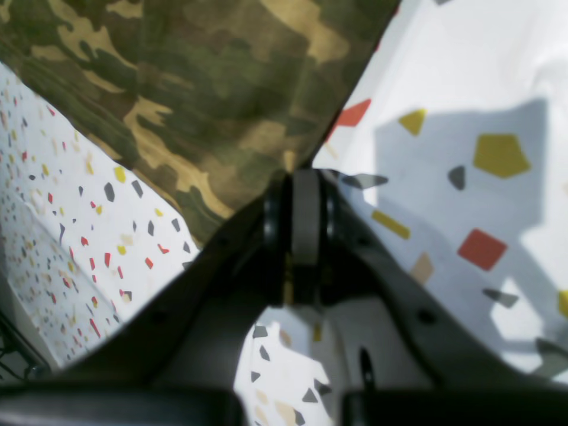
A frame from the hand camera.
From the camera, how far is the point at [254, 372]?
=> Approximately 0.170 metres
Say the depth of the T-shirt seen at [199, 89].
=> Approximately 0.145 metres
the point at [38, 65] further than 0.17 metres from cam
Answer yes or no.
=> Yes
I wonder if the point at [567, 154] is further away from the camera than the point at [441, 257]. Answer yes or no.
=> No
What depth does the camera see the point at [245, 94] at?
=> Approximately 0.129 metres
I'd like the distance from the camera to the point at [526, 63].
=> Approximately 0.077 metres
Report the depth value at the point at [427, 244].
=> Approximately 0.102 metres
Checking: how far is the T-shirt seen at [199, 89] from the point at [567, 154]?
=> Approximately 0.134 metres
